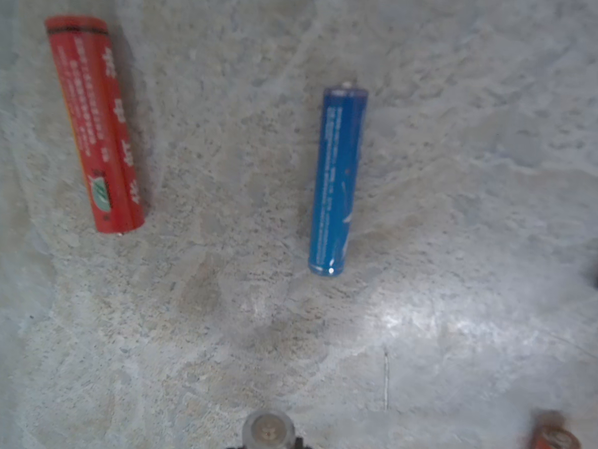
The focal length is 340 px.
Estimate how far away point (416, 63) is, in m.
0.076
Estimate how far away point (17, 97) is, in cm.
9.4
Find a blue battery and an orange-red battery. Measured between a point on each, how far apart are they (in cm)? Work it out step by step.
Blue battery: pixel (344, 99), depth ≈ 7.3 cm
Orange-red battery: pixel (79, 36), depth ≈ 7.7 cm
Gap across the image ≈ 6.1 cm
Depth gap = 7.7 − 7.3 = 0.4 cm
Total distance = √(gap across the image² + depth gap²) = √(6.1² + 0.4²) = 6.1 cm
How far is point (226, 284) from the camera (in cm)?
10.8
